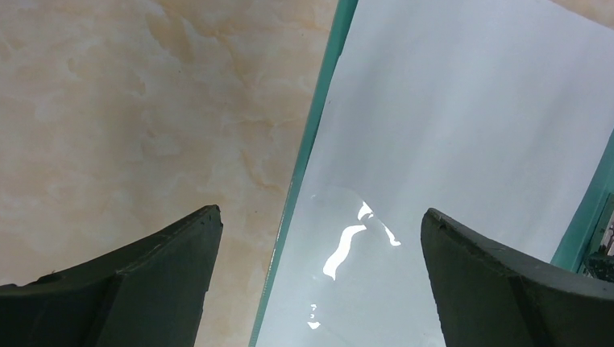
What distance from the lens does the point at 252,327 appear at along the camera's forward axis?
0.228 meters

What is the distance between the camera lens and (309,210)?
0.716ft

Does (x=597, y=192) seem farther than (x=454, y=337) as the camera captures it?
Yes

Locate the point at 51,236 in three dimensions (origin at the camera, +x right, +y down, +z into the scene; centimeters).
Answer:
(-13.6, 3.3, 18.8)

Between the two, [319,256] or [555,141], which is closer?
[319,256]

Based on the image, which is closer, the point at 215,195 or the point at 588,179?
the point at 215,195

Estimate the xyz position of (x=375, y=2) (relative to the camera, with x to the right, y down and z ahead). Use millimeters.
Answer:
(39, -99, 199)

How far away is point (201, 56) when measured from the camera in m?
0.185

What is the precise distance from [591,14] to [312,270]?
262 mm

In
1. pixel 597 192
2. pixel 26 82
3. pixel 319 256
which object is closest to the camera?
pixel 26 82

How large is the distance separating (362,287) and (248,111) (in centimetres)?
14.1

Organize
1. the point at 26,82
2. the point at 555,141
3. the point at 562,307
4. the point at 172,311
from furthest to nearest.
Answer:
the point at 555,141, the point at 26,82, the point at 172,311, the point at 562,307

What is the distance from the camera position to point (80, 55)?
0.172m

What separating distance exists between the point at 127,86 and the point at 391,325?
23.2 cm

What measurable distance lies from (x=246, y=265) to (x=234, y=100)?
0.100m

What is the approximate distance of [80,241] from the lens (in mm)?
192

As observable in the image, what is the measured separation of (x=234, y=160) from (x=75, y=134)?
3.18 inches

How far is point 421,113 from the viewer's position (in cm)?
22.1

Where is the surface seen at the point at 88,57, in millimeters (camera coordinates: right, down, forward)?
(-108, -57, 173)

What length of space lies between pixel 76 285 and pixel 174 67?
0.140 metres

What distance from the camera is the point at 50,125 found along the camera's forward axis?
176mm

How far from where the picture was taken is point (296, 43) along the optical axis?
0.637 feet

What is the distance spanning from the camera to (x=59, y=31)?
168mm
